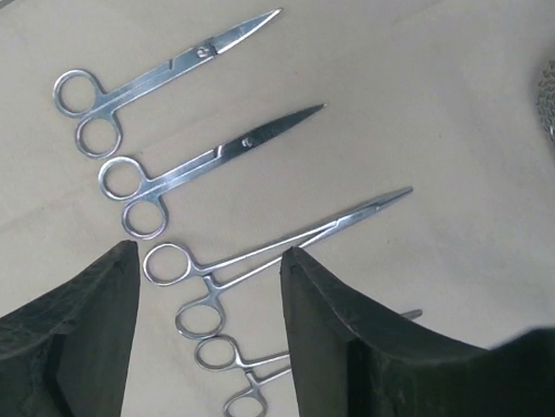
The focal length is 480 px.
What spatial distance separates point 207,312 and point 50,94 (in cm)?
16.0

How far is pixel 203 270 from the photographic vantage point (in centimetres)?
28.8

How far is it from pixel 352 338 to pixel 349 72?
0.21 metres

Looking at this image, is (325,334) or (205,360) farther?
(205,360)

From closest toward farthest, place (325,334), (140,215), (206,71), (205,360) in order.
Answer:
(325,334) → (206,71) → (140,215) → (205,360)

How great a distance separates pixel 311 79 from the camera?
26.1 centimetres

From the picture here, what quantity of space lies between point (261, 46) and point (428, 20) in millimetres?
86

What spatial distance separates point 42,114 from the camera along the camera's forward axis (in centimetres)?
26.3

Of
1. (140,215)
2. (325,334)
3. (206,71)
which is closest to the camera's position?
(325,334)

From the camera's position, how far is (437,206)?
0.921 ft

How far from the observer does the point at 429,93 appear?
265 mm

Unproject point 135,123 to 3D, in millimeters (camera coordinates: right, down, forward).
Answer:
(-81, -48, 266)

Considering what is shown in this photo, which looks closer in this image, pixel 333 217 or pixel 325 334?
pixel 325 334

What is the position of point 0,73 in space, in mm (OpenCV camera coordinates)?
(-160, -78, 256)

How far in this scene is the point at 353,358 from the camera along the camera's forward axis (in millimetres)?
75

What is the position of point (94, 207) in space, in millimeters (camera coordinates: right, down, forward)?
(-110, 0, 278)

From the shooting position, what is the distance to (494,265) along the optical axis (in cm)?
29.0

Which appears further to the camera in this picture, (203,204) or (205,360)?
(205,360)

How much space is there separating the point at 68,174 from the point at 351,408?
9.60 inches

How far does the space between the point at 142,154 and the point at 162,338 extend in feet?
0.39

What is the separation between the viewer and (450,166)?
0.28 m

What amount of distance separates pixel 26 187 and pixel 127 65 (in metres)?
0.10

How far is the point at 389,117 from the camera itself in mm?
267
